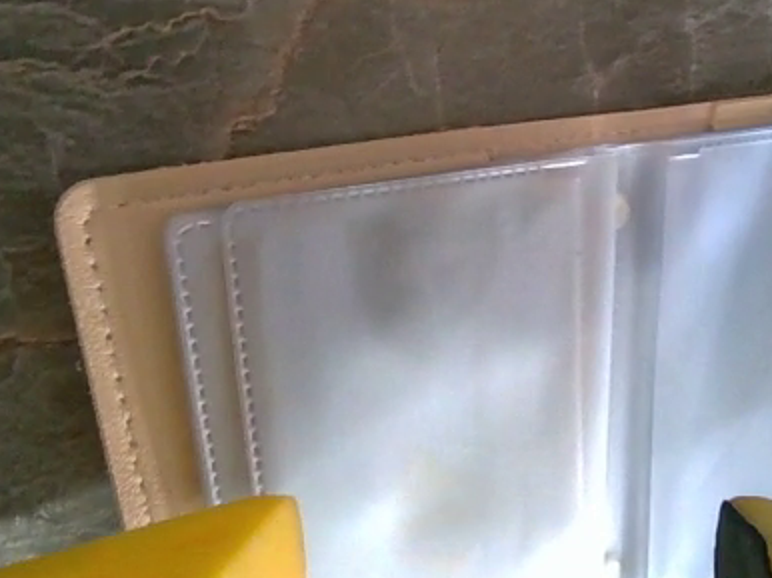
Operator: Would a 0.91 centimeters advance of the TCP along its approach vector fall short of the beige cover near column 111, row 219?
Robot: yes
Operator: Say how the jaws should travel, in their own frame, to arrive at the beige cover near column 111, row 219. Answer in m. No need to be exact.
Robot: 0.05 meters left, 0.03 meters up and 0.02 meters forward
